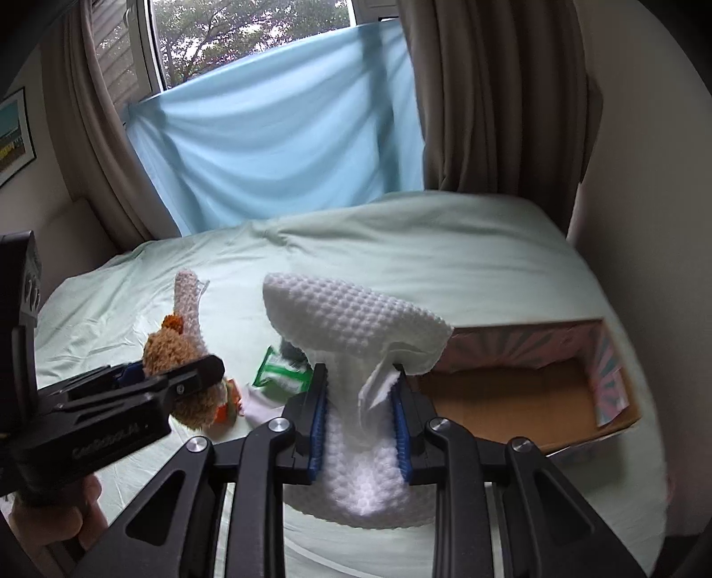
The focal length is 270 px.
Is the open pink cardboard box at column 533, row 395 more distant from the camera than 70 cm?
no
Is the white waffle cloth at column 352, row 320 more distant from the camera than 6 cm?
yes
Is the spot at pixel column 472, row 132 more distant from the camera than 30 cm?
yes
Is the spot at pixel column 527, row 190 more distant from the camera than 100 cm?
no
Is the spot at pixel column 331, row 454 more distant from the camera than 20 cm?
no
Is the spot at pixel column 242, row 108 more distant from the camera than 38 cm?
yes
